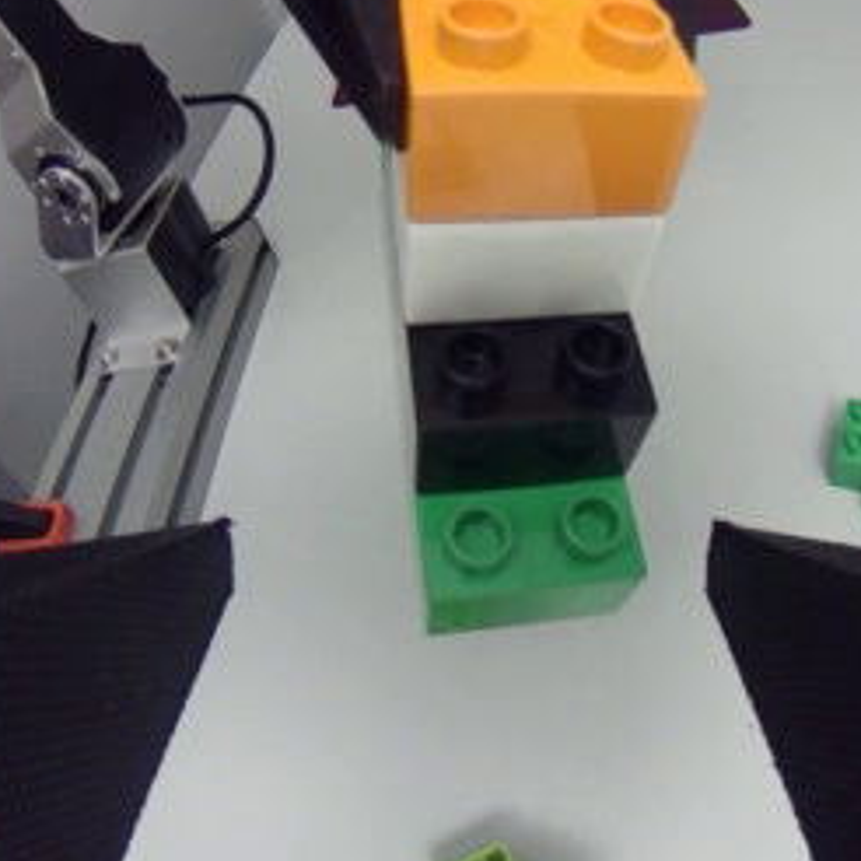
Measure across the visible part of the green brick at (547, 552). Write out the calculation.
True size ≈ 3.0 cm
Edge pixels: (421, 565), (637, 543)
Size in the image = sqrt((637 - 421)^2 + (565 - 543)^2) = 217 px
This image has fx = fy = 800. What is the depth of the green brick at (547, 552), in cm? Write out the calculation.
Distance from the camera = focal length * true size / size in the image = 800 * 3.0 / 217 = 11.1 cm
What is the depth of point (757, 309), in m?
0.369
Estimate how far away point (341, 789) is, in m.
0.253
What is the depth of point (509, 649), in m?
0.281
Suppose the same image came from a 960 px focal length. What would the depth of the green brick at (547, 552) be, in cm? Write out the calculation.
Distance from the camera = focal length * true size / size in the image = 960 * 3.0 / 217 = 13.3 cm
